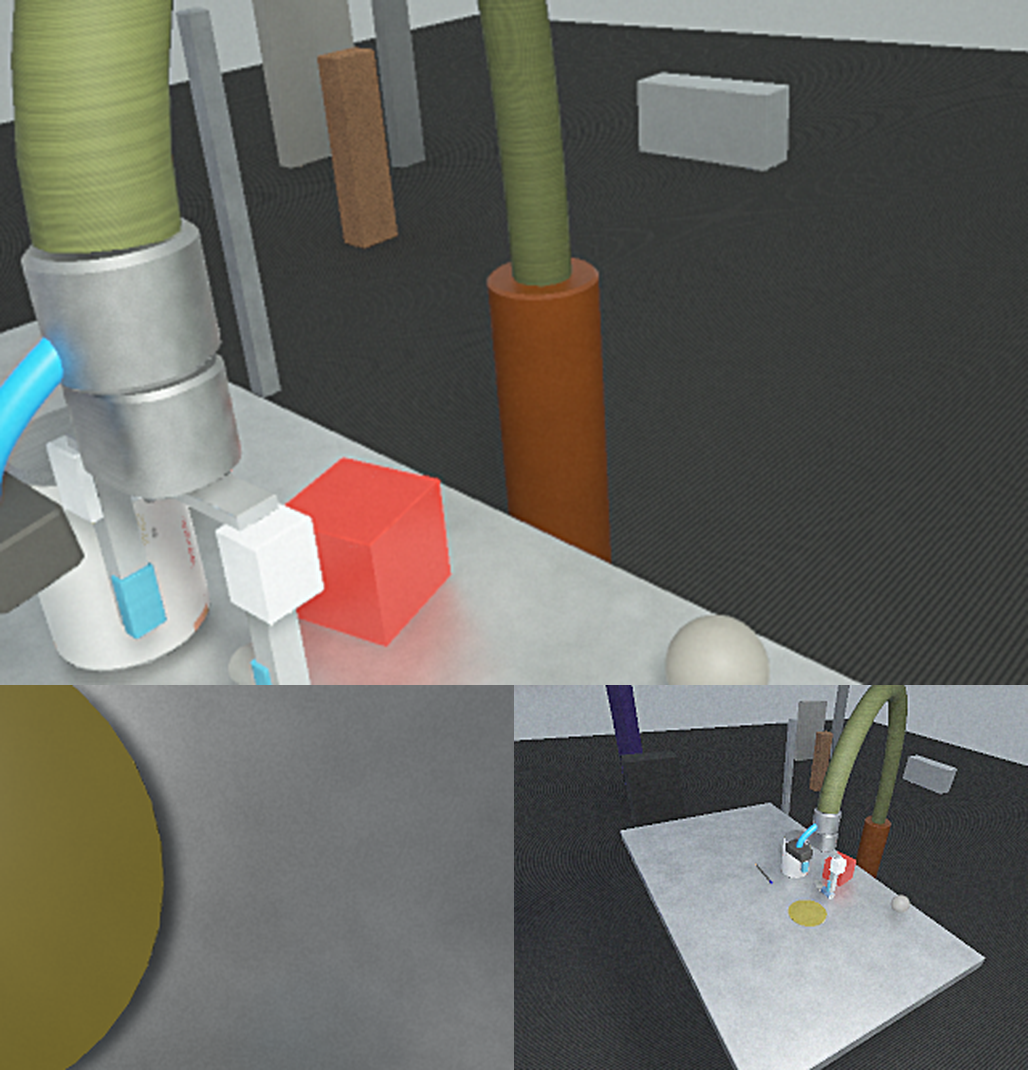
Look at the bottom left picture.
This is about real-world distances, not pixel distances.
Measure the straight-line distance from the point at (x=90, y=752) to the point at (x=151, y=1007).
5.0 centimetres.
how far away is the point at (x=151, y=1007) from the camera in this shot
12.7 centimetres.
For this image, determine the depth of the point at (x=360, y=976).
13.0 centimetres.
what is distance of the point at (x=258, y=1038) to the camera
12.9 centimetres.
